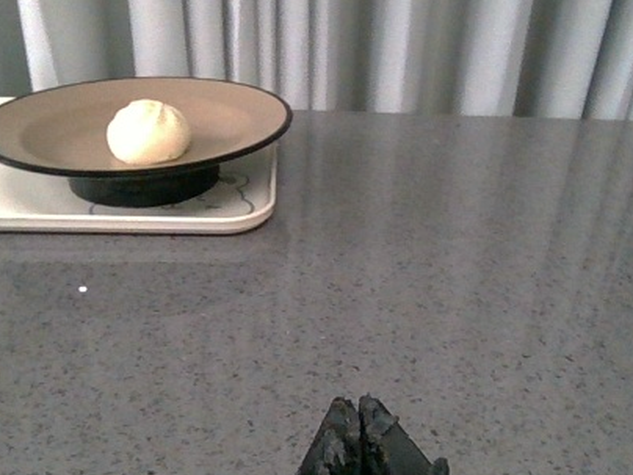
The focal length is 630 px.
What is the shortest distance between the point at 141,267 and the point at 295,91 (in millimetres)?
350

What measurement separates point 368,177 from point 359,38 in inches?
8.87

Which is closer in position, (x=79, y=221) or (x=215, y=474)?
(x=215, y=474)

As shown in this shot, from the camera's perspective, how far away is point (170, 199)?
17.24 inches

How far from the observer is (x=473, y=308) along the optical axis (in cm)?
34.6

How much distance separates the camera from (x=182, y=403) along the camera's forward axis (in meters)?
0.27

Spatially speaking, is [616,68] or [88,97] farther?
[616,68]

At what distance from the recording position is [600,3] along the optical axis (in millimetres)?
632

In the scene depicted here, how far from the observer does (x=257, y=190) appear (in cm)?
46.7

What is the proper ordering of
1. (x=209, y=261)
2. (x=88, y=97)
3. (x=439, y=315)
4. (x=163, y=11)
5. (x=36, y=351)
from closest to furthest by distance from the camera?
(x=36, y=351)
(x=439, y=315)
(x=209, y=261)
(x=88, y=97)
(x=163, y=11)

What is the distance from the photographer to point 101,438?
0.806 feet

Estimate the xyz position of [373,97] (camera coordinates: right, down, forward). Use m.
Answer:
(0.062, -0.151, 0.693)

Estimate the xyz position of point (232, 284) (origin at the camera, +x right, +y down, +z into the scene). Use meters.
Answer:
(-0.048, 0.027, 0.355)

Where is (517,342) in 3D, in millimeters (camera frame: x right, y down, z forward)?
(102, 54, 320)

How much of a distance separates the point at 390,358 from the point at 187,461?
11.2cm

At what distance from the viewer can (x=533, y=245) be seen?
414 mm

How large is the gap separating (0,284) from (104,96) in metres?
0.23

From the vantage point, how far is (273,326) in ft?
1.05

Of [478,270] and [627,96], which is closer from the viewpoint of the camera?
[478,270]

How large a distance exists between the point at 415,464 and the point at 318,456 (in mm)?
13

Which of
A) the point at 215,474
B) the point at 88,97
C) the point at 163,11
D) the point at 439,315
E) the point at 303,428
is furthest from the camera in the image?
the point at 163,11

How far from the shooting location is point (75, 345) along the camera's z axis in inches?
11.78

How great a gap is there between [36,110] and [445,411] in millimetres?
391
